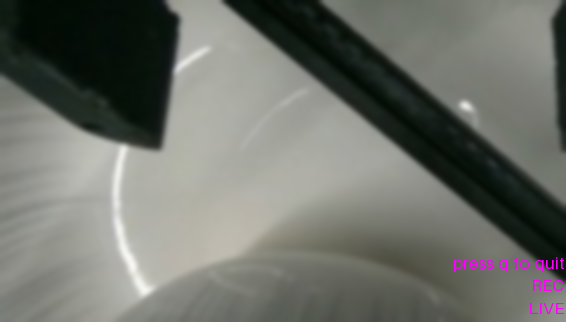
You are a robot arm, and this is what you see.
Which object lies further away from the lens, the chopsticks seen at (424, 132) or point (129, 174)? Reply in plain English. Point (129, 174), I'd say.
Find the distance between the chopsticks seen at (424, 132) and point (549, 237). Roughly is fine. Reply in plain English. I'd say 4 cm.
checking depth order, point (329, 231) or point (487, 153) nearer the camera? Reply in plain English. Pretty sure it's point (487, 153).
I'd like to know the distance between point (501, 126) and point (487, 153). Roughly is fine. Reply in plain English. Looks like 3 cm.
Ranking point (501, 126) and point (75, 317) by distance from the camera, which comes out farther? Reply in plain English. Point (75, 317) is more distant.
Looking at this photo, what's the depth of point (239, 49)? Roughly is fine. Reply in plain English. Point (239, 49) sits about 15 cm away.
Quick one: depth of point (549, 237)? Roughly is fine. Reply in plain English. It's about 12 cm away.
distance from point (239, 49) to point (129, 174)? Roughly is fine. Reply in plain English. They're about 5 cm apart.
